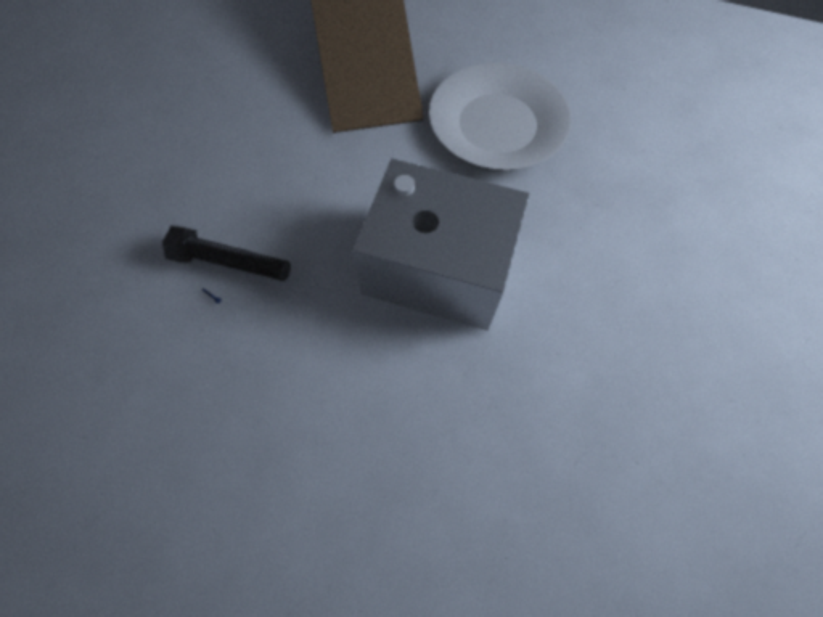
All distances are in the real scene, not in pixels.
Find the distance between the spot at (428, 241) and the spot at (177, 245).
9 inches.
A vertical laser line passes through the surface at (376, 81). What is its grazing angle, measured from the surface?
67°.
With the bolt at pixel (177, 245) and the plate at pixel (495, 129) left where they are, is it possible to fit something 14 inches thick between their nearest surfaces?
No.
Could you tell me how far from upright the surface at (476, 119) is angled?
90°.
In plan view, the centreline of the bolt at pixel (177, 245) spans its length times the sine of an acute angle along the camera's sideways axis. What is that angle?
75°.
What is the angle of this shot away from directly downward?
24°.
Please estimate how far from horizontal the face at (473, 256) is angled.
0°.
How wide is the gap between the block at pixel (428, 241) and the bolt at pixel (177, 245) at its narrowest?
3 inches.
